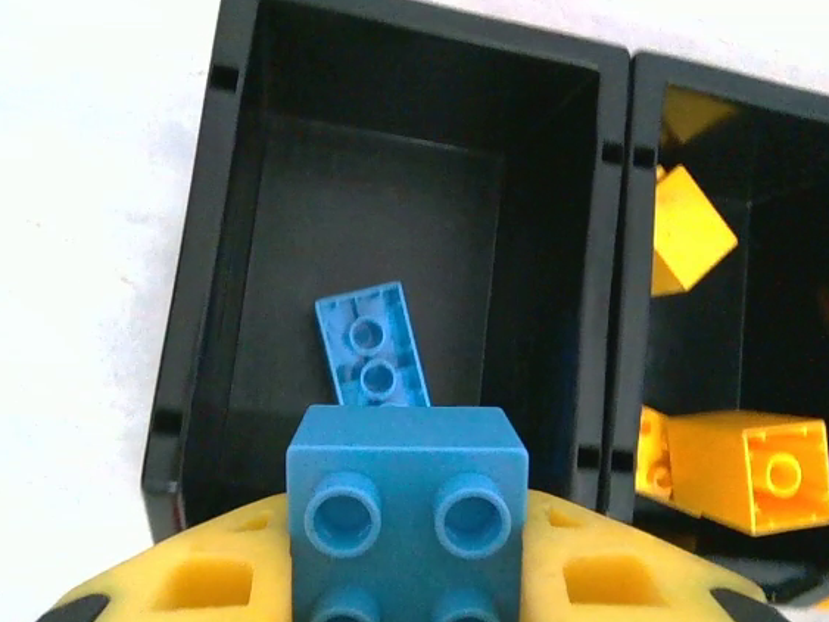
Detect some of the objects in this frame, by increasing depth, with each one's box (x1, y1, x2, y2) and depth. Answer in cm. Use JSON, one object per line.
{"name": "yellow toy brick", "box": [635, 407, 673, 501], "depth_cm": 22.2}
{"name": "yellow toy brick", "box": [651, 167, 738, 296], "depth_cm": 22.2}

